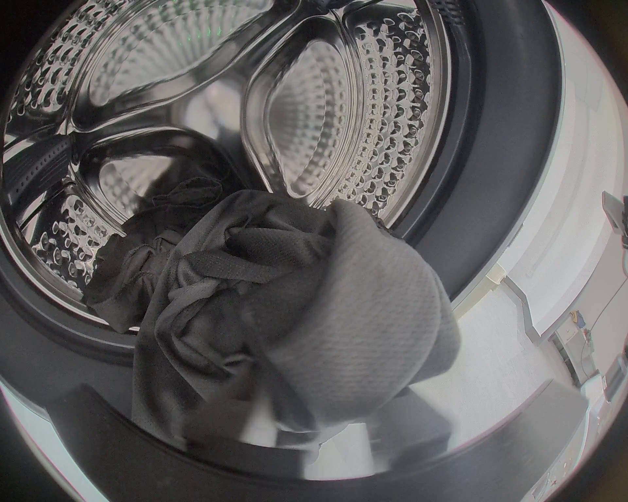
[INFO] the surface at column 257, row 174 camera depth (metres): 0.250
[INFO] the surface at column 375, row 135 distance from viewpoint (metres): 0.242
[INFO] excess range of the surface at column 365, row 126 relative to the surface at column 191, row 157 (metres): 0.062
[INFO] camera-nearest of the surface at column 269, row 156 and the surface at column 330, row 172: surface at column 269, row 156
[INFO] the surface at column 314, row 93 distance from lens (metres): 0.218
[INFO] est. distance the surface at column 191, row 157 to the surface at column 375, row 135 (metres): 0.289
